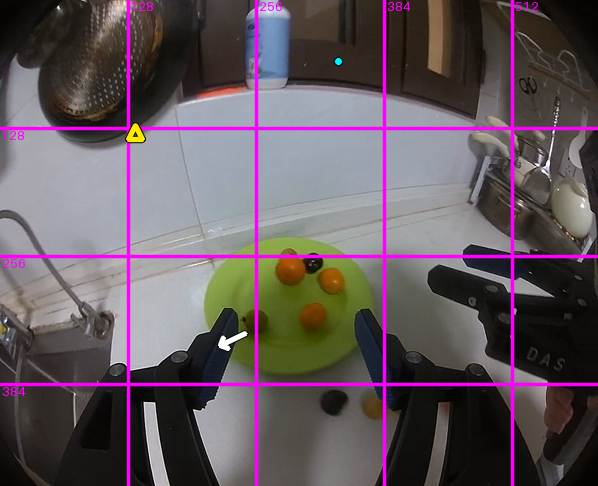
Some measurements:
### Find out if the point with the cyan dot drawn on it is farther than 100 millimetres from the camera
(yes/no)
Yes

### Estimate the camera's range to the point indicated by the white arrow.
88 millimetres

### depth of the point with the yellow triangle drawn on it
204 millimetres

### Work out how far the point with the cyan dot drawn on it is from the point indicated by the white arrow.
427 millimetres

